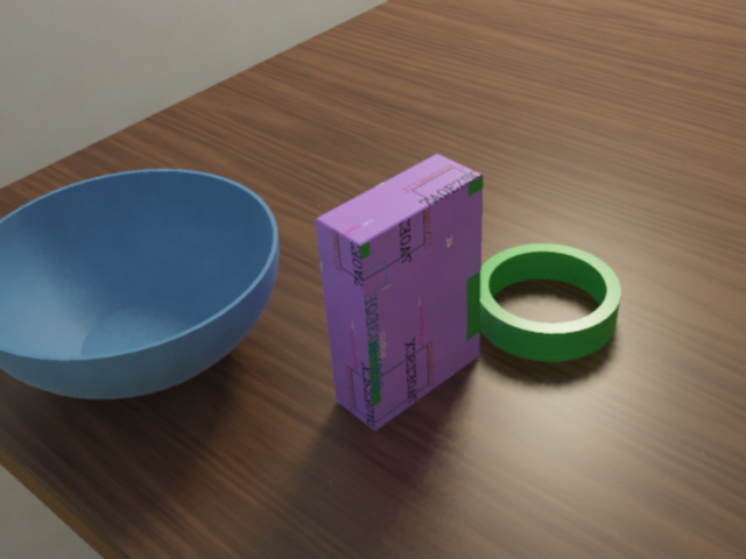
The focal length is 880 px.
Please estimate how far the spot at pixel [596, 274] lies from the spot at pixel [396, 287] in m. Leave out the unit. 0.181
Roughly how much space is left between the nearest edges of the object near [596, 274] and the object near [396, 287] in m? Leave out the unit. 0.015
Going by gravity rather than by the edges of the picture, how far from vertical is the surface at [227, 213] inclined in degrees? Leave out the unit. 20
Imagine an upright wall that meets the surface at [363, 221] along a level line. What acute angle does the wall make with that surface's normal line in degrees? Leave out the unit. 0
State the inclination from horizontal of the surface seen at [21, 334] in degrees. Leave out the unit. 46
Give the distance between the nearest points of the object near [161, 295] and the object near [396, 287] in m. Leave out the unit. 0.045
